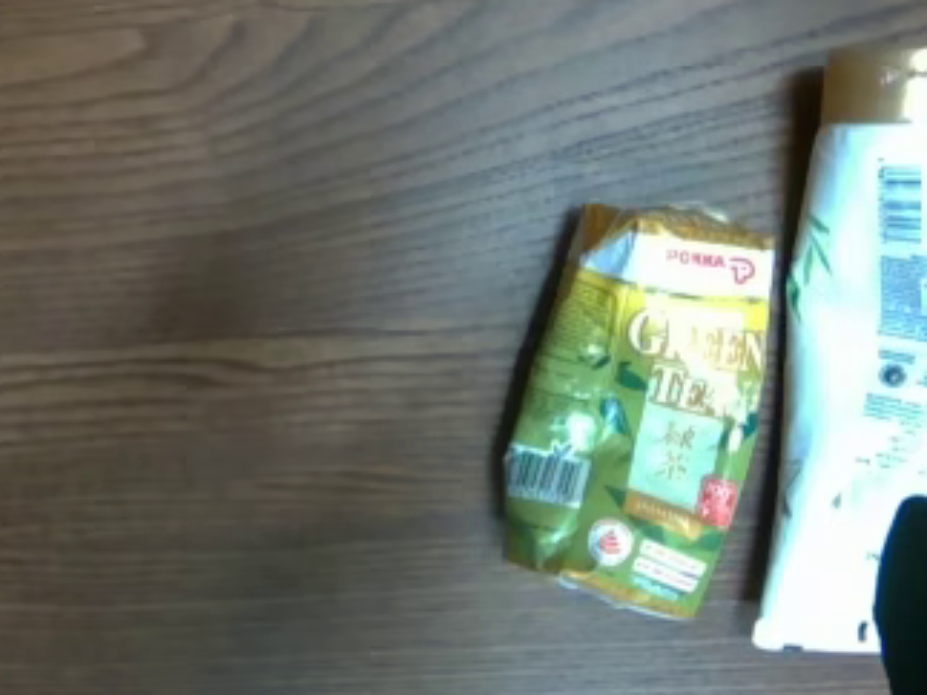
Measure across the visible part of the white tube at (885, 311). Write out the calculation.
Actual span ≈ 20.4 cm
Edges: (852, 650), (911, 50)
Span in pixels = √((911 - 852)² + (650 - 50)²) = 603 px
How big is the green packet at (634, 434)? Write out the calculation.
Actual span ≈ 12.9 cm
Edges: (589, 590), (700, 210)
Span in pixels = √((700 - 589)² + (590 - 210)²) = 396 px
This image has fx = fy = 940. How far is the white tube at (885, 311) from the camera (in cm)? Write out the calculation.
Depth = focal length × actual span / span in pixels = 940 × 20.4 / 603 = 31.8 cm
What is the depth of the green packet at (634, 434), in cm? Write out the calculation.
Depth = focal length × actual span / span in pixels = 940 × 12.9 / 396 = 30.6 cm
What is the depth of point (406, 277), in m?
0.354
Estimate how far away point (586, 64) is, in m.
0.355
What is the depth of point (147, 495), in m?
0.356
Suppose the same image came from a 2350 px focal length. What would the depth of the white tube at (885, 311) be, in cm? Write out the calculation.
Depth = focal length × actual span / span in pixels = 2350 × 20.4 / 603 = 79.5 cm
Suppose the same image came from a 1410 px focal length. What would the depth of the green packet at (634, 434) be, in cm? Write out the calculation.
Depth = focal length × actual span / span in pixels = 1410 × 12.9 / 396 = 45.9 cm
